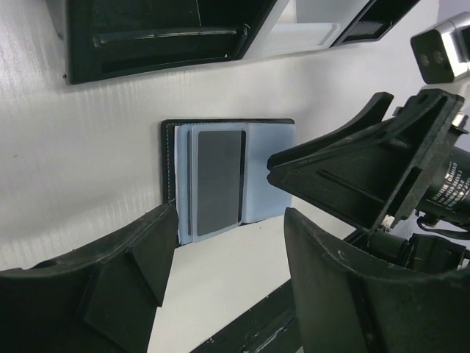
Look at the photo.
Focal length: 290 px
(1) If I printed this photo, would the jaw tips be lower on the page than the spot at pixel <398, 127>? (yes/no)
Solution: Yes.
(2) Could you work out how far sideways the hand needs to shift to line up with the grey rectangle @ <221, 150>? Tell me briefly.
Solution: Roughly 1.0 centimetres left for the grey rectangle @ <221, 150>.
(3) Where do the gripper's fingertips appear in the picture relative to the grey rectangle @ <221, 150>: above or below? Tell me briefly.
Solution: The gripper's fingertips appear below the grey rectangle @ <221, 150> in the picture.
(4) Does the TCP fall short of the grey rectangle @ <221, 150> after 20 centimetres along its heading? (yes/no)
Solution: No.
